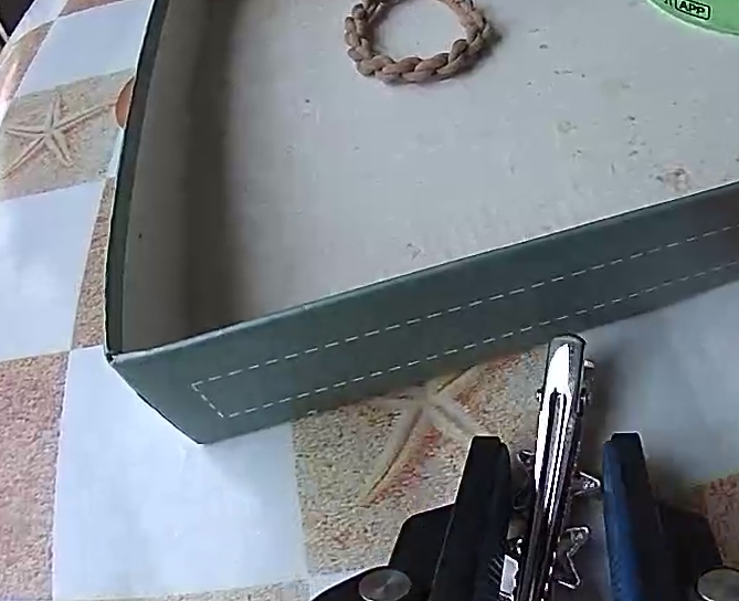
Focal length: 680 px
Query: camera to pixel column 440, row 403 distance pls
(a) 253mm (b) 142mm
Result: b
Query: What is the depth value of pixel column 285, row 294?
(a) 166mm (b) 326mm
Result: a
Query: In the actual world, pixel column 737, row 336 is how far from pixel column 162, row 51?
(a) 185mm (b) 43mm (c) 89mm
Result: a
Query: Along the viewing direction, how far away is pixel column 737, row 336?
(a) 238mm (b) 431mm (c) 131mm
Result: c
